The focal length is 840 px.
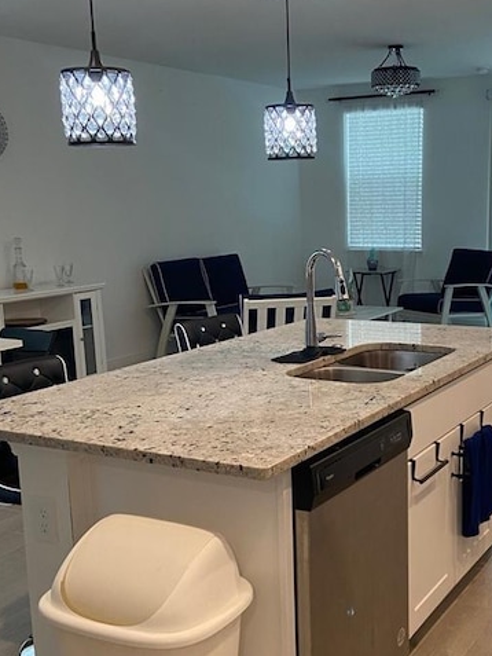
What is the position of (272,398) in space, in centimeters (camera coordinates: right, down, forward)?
(7, 19, 230)

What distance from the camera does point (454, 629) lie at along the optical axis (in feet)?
8.56

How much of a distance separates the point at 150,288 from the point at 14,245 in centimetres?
141

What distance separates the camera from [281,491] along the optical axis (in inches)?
69.5

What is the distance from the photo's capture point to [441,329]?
3.34 meters

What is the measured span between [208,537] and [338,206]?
7.53m

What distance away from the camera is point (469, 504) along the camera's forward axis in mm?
2628

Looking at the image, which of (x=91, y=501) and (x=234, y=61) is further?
(x=234, y=61)

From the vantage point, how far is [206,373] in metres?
2.69

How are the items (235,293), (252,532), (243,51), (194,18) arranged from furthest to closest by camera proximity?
(235,293)
(243,51)
(194,18)
(252,532)

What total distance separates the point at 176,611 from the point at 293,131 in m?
2.65

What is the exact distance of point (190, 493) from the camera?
189 cm

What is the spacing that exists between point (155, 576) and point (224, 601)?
164 mm

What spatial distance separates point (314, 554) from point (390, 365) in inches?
52.4

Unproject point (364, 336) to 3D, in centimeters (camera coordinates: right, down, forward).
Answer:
(46, 3, 325)

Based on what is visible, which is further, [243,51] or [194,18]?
[243,51]

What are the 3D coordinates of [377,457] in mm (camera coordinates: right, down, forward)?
(323, 318, 2037)

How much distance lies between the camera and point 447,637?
256 cm

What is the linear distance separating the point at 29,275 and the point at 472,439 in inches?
164

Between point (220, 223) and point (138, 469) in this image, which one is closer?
point (138, 469)

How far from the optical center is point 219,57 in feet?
21.9

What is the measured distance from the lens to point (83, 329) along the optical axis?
6.08 meters

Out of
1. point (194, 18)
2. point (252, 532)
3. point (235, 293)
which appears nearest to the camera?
point (252, 532)
